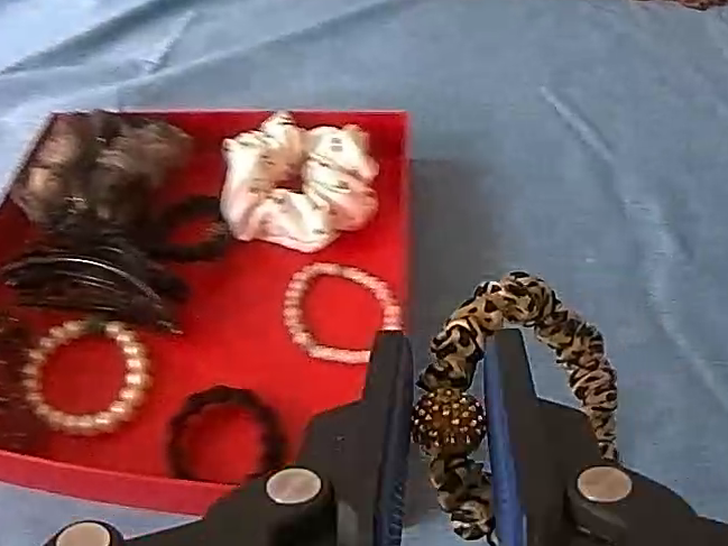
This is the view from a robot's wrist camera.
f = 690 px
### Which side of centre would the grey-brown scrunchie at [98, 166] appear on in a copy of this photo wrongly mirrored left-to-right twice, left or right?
Left

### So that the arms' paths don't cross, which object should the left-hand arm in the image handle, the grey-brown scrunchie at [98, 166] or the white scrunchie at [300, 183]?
The grey-brown scrunchie

